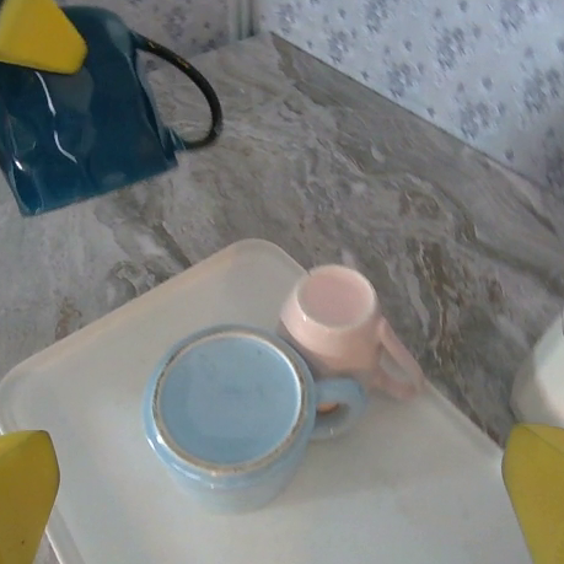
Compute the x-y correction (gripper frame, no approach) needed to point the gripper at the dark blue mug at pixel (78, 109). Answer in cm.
9.2 cm left, 4.5 cm up.

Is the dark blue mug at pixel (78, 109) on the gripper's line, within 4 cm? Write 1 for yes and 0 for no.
0

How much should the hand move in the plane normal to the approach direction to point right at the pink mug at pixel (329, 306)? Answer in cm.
3.4 cm right, 7.8 cm down.

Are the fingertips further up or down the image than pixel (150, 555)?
Up.

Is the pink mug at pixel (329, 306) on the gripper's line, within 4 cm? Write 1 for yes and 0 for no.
0

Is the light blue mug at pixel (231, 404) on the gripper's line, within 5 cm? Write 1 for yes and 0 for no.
0

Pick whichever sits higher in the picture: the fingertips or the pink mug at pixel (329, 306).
The pink mug at pixel (329, 306).

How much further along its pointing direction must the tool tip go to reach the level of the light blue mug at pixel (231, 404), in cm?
14.9 cm.

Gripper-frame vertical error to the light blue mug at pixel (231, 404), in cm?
11.8 cm down.

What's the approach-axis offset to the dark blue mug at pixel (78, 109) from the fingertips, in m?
0.162 m.

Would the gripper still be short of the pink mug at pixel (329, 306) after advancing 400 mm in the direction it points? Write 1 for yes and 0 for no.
0

